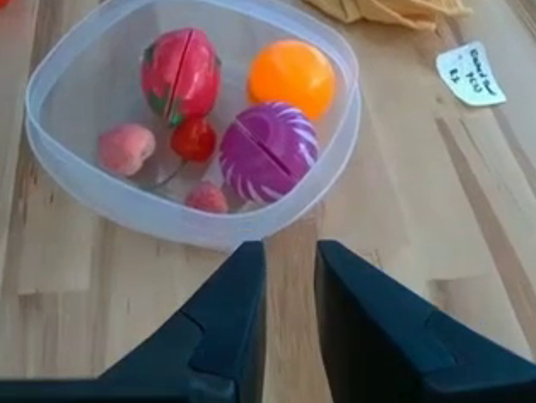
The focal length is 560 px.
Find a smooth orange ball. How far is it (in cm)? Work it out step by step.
Pixel: (292, 75)
Edge pixels: (251, 65), (333, 87)
Size in pixels = sqrt((333 - 251)^2 + (87 - 65)^2) = 85 px
Actual size ≈ 5.2 cm
Depth = focal length * actual size / size in pixels = 560 * 5.2 / 85 = 34.3 cm
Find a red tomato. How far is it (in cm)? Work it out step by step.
Pixel: (193, 139)
Edge pixels: (193, 118), (193, 161)
Size in pixels = 161 - 118 = 43 px
Actual size ≈ 2.5 cm
Depth = focal length * actual size / size in pixels = 560 * 2.5 / 43 = 32.6 cm
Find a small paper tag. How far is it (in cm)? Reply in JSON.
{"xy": [463, 64], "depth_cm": 41.0}
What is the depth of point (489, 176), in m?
0.352
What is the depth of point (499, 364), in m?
0.060
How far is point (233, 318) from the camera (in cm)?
7.2
